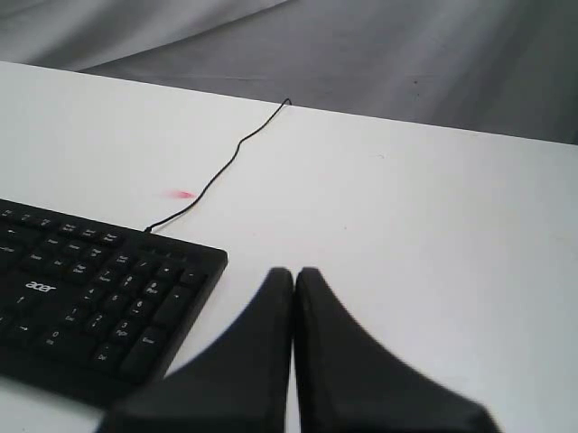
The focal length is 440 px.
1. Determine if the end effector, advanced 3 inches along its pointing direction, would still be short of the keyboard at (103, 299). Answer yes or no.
Yes.
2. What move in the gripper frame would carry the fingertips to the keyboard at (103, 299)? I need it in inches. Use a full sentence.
Move the gripper 5.1 inches left, 4.1 inches down and 6.8 inches forward.
